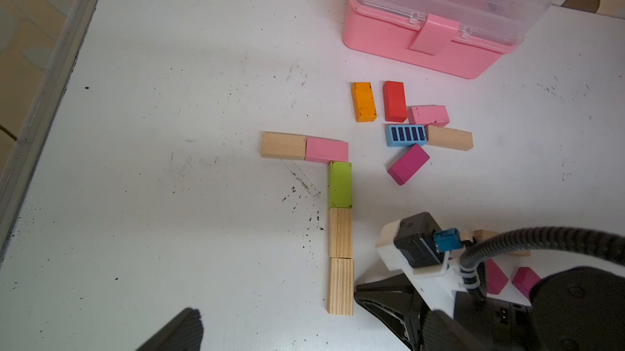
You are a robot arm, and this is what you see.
* **range to the pink block at <402, 171> from gripper tips:** 27.1 cm
* **the plain wood block at <342, 266> forward separation from the jaw tips along the gripper's pointing direction:** 14.9 cm
* **the lime green block at <339, 168> approach depth from the jaw tips:** 22.9 cm
* **the lime green block at <339, 168> side relative to gripper (left/right):** right
* **the plain wood block at <342, 266> lateral offset from jaws:** right 3.3 cm
